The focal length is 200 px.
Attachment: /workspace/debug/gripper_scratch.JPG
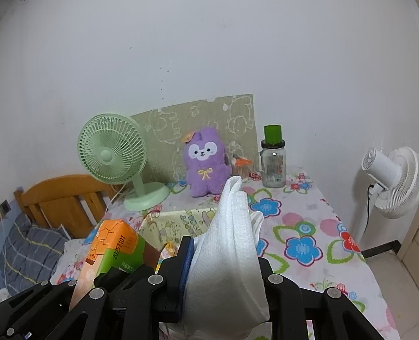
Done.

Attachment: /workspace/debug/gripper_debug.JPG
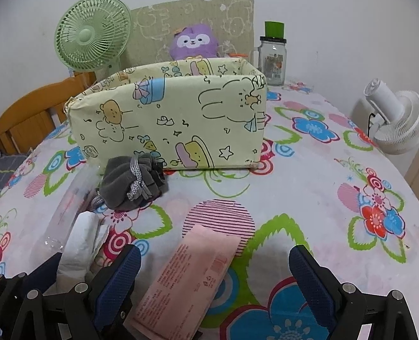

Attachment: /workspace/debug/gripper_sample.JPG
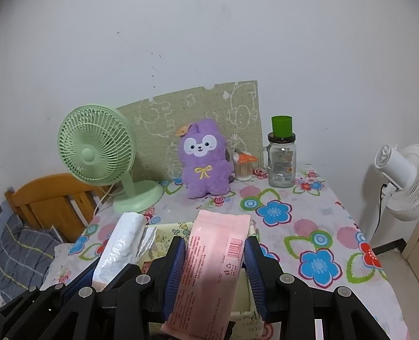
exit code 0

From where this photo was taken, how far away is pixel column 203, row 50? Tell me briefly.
Somewhere near 49.0 cm.
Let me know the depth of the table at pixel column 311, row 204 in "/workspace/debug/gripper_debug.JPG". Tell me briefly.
Maybe 16.1 cm.
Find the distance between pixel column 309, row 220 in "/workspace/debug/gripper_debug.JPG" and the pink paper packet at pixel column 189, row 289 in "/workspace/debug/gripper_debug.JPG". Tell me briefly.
Around 11.2 cm.
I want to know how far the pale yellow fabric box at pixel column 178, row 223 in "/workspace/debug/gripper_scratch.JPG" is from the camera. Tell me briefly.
It's about 37.1 cm away.
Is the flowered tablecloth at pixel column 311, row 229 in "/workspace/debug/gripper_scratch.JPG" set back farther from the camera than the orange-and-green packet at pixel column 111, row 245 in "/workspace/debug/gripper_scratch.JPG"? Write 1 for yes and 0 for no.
1
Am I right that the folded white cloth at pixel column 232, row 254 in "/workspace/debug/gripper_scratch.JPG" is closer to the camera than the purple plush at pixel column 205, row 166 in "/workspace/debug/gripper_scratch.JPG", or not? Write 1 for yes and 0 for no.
1
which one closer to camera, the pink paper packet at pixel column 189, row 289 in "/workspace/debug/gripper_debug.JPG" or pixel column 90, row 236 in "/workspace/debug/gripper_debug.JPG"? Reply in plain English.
The pink paper packet at pixel column 189, row 289 in "/workspace/debug/gripper_debug.JPG", it seems.
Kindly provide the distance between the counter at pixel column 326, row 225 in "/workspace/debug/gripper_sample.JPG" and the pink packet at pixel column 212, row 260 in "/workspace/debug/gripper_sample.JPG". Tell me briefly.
Roughly 33.9 cm in a straight line.
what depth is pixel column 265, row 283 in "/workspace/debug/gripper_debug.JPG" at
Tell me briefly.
Estimated at 11.0 cm.
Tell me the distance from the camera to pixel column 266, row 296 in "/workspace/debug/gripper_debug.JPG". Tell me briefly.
About 10.3 cm from the camera.
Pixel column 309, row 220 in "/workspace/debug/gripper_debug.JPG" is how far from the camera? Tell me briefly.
The camera is 14.7 cm from pixel column 309, row 220 in "/workspace/debug/gripper_debug.JPG".
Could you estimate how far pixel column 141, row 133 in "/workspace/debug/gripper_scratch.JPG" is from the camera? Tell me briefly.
That's 49.2 cm.
